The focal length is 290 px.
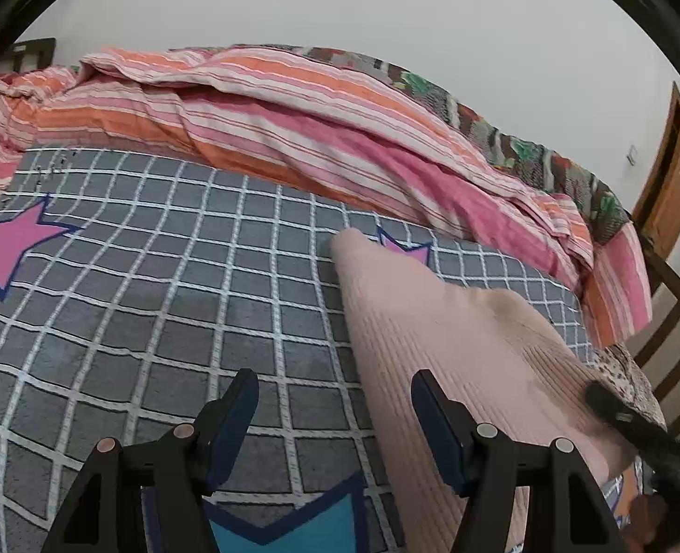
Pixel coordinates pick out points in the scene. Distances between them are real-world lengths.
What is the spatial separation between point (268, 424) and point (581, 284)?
2.308ft

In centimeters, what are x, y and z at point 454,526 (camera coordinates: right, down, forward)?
(4.4, 9.2, 7.0)

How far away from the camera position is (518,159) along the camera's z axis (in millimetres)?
503

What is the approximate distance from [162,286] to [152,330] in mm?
48

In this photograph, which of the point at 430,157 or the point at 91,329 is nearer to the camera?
the point at 91,329

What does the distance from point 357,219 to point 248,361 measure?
0.23 m

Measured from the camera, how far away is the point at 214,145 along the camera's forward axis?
0.32 meters

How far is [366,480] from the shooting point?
126 mm

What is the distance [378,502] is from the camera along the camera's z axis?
0.378 ft

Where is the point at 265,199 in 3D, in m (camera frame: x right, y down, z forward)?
(-0.086, -0.091, 0.320)

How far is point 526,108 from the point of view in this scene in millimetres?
500

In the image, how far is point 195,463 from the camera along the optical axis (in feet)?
0.19

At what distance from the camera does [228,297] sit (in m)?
0.21

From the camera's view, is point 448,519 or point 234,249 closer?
point 448,519

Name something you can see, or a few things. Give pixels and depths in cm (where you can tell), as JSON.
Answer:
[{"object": "grid blanket", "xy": [153, 303], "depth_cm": 17.5}, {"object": "pink star", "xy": [403, 249]}, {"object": "striped quilt", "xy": [293, 117], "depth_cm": 32.7}]

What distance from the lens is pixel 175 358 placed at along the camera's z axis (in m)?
0.15

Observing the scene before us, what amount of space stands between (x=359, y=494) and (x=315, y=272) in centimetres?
20.9

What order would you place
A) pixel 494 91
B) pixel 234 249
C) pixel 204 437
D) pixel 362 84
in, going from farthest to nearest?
pixel 494 91 > pixel 362 84 > pixel 234 249 > pixel 204 437
